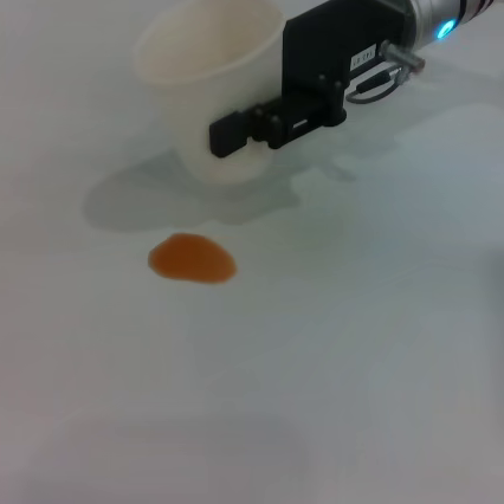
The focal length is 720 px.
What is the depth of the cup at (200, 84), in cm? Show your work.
Real size ~ 6.8 cm
Opposite edges: (143, 82), (280, 89)
Size in pixels = sqrt((280 - 143)**2 + (89 - 82)**2) = 137 px
Depth = focal length * real size / size in pixels = 720 * 6.8 / 137 = 35.7 cm
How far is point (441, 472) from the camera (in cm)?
28.7
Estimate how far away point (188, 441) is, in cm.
28.2
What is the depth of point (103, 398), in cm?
29.4
